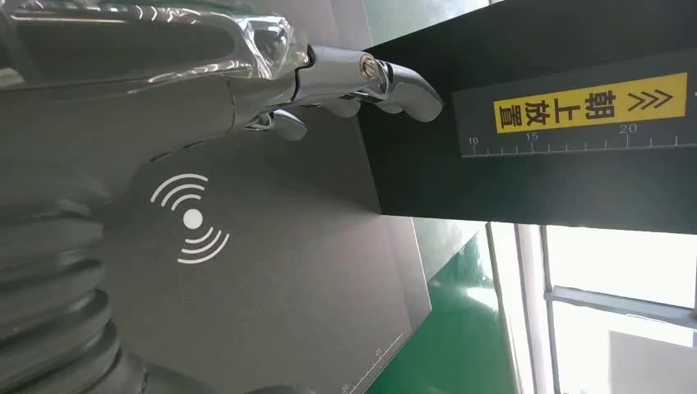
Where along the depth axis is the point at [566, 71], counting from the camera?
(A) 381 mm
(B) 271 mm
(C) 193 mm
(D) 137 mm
C
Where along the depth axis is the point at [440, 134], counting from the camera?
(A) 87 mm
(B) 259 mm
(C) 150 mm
B
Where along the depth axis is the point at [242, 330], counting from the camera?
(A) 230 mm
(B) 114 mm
A
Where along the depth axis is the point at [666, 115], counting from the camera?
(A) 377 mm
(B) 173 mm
B
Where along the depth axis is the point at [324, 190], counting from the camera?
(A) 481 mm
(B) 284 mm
B
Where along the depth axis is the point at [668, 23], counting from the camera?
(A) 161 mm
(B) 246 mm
A
